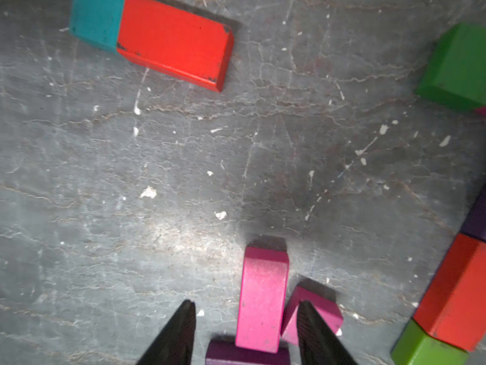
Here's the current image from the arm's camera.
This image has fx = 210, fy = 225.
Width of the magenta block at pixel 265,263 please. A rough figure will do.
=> 3 cm
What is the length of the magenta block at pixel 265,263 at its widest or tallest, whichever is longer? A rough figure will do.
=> 6 cm
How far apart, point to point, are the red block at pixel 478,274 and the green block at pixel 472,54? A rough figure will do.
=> 11 cm
